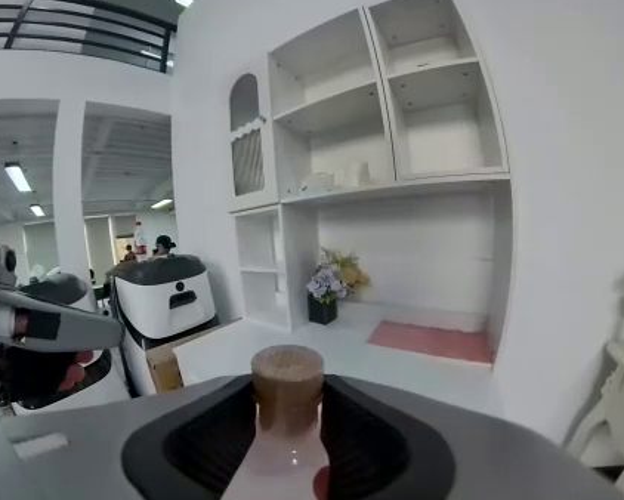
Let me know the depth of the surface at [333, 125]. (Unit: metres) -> I'd estimate 0.842 metres.
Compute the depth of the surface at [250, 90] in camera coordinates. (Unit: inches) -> Around 30.6 inches.
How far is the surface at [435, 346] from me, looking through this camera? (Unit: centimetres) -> It's 62.1 centimetres away.
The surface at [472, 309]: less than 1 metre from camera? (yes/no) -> Yes
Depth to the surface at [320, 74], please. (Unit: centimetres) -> 86.5 centimetres.
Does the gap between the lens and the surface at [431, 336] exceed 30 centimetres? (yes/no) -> Yes
